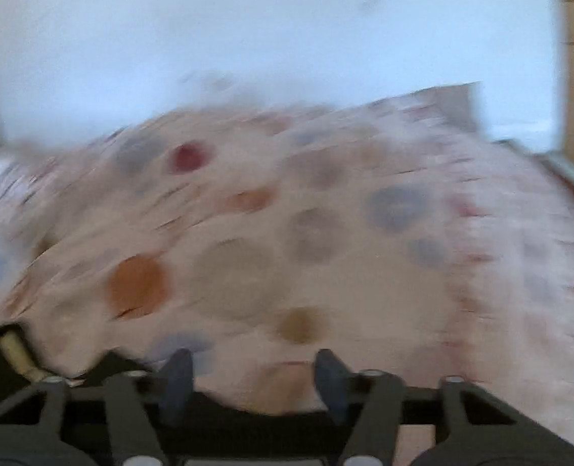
1. In terms of distance to the camera, which is greater: the spot at pixel <194, 0> or the quilt at <300, 244>?
spot at pixel <194, 0>
2. How much distance lies between the quilt at <300, 244> and the spot at pixel <384, 210>, point to point in cm? Just the number.
8.7
3. How far from the camera would you say the spot at pixel <384, 210> is in cm? Just the number.
33.8
